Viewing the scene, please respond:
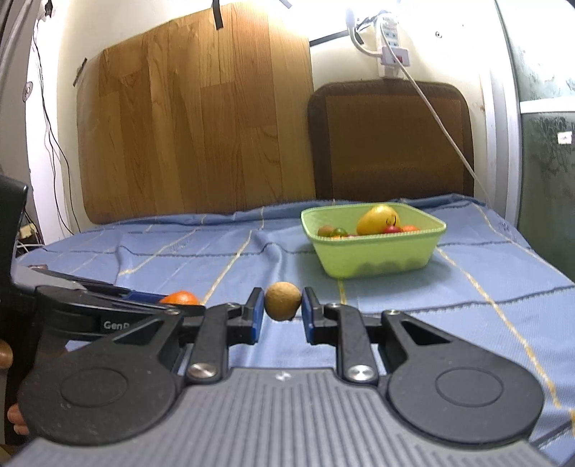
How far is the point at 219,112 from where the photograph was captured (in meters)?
0.58

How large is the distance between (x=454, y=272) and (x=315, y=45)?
1.796ft

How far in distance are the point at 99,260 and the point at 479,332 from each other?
0.58 meters

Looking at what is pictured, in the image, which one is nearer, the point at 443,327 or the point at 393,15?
the point at 443,327

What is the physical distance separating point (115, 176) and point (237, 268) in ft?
1.91

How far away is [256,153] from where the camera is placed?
23.39 inches

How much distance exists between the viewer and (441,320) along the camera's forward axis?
0.658ft

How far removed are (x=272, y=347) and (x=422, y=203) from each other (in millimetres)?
473

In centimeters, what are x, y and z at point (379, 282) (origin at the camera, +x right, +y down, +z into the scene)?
(10.8, 5.9, 28.5)

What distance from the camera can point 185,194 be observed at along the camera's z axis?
0.66 m

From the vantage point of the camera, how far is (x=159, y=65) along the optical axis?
0.56 m

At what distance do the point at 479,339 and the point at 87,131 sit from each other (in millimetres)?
1019

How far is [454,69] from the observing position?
45.7 cm

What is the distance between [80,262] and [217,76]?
517mm

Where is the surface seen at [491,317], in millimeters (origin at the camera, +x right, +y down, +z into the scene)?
(194, 81, 184)

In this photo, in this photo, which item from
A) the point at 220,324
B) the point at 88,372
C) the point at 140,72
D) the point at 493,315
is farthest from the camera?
the point at 140,72

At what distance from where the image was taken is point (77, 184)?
725 millimetres

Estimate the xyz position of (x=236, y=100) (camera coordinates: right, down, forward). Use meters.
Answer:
(-0.109, -0.303, 0.565)

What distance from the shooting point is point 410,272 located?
0.967 feet

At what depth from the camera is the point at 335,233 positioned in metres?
0.38

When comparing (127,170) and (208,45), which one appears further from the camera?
(127,170)

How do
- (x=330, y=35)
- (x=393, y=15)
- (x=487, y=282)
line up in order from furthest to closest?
(x=330, y=35) > (x=393, y=15) > (x=487, y=282)

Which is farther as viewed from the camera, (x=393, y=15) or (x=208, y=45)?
(x=208, y=45)
